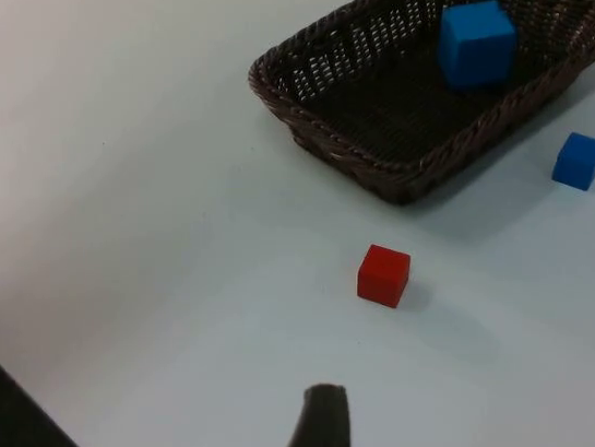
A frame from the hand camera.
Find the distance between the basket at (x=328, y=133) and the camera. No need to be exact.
I'd say 0.51 metres.

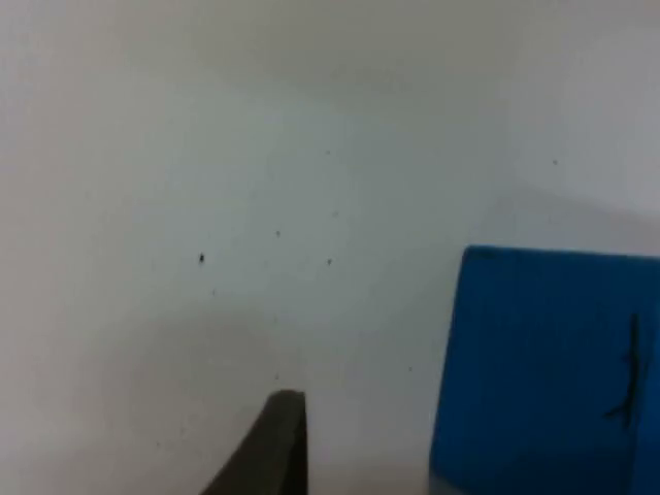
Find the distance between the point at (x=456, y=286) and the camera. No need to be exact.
I'd say 0.13 metres.

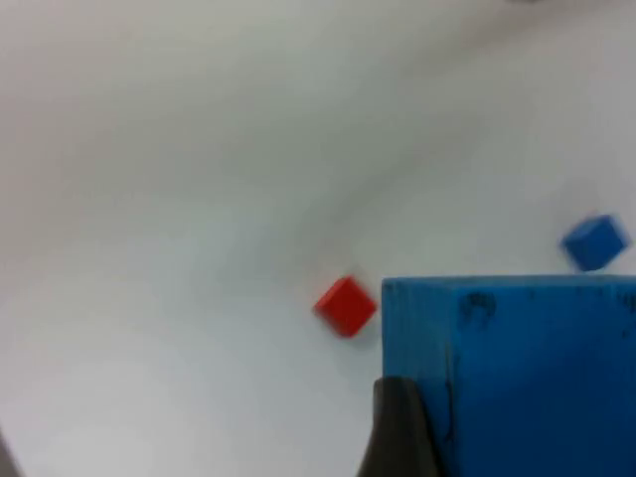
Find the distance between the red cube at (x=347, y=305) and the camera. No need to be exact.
I'd say 0.39 metres.

